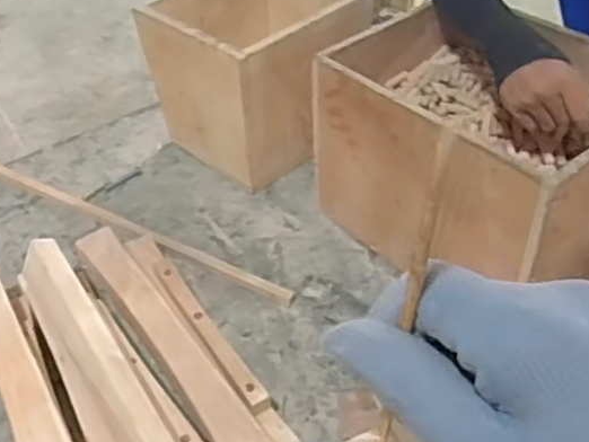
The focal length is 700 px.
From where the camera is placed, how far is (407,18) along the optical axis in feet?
2.97

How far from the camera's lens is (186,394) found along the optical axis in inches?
28.14

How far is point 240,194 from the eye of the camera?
999mm

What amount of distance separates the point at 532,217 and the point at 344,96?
0.25 m

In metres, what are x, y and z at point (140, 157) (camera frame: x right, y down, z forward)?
(-0.243, -0.101, 1.091)

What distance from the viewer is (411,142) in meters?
0.77

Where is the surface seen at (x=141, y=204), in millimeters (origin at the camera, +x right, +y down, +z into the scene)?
(-223, -25, 1014)

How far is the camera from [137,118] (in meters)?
1.19

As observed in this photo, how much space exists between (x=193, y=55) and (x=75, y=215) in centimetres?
29.0

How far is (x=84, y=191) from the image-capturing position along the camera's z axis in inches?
40.64

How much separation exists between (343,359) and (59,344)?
0.59 metres

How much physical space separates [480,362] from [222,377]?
54.5cm

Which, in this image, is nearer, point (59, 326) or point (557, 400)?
point (557, 400)

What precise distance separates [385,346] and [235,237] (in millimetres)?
729

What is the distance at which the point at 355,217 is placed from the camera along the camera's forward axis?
90.6cm

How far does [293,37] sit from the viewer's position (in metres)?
0.89

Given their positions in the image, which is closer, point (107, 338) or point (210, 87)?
point (107, 338)

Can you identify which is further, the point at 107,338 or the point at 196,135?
the point at 196,135

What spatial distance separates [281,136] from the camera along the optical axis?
971mm

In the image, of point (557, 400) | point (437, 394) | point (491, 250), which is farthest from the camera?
point (491, 250)

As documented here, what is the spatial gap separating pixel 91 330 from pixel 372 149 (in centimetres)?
36.8

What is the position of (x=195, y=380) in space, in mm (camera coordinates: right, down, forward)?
(-101, 160, 722)

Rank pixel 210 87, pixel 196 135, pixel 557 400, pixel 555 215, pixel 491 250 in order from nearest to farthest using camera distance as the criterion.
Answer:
pixel 557 400 → pixel 555 215 → pixel 491 250 → pixel 210 87 → pixel 196 135
